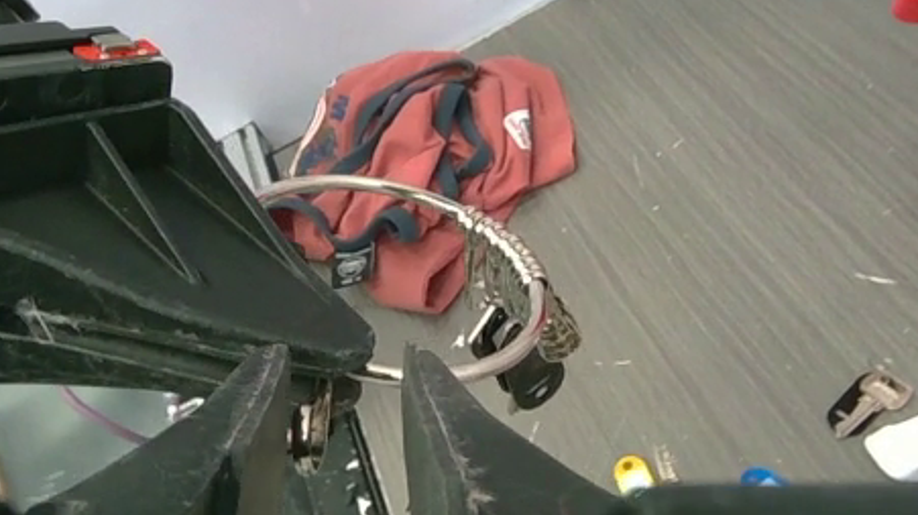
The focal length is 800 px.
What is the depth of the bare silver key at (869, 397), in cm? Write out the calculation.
Real size ≈ 4.4 cm
Opposite edges: (836, 417), (900, 381)
Size in pixels = √((900 − 836)² + (417 − 381)²) = 73 px
Distance = focal length × real size ÷ size in pixels = 800 × 4.4 ÷ 73 = 48.2 cm
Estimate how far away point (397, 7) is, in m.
0.851
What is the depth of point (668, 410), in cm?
54.4
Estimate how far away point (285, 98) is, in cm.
90.0
